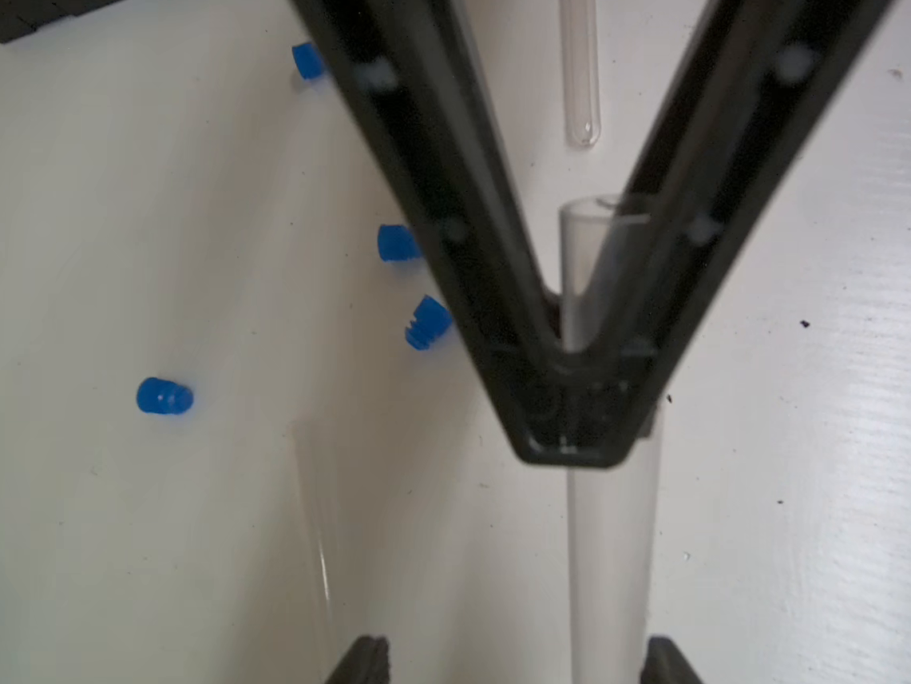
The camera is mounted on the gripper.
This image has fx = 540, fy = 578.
The blue stopper @ (161, 395) would linger in the frame longest under a pan in which direction, right or left?
left
Which way would a fan aimed from the test tube @ (572, 29) at the blue stopper @ (161, 395) push the air, left or right as seen by the camera?
left
